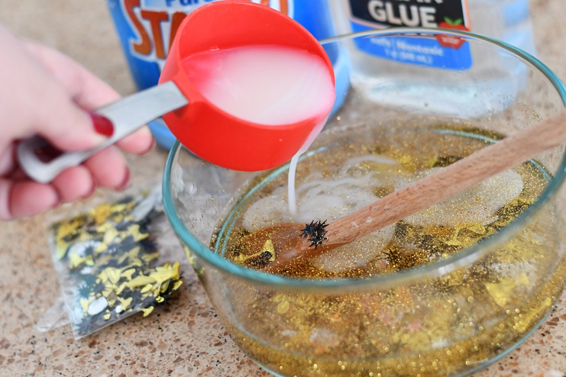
<question>Can the hand, opened 2.7 cm, get around the plastic bag of confetti? True or false?</question>
<answer>False</answer>
<question>What's the depth to the plastic bag of confetti, in centimeters? A rough figure will do. Tell me briefly.</question>
<answer>Depth: 46 cm.</answer>
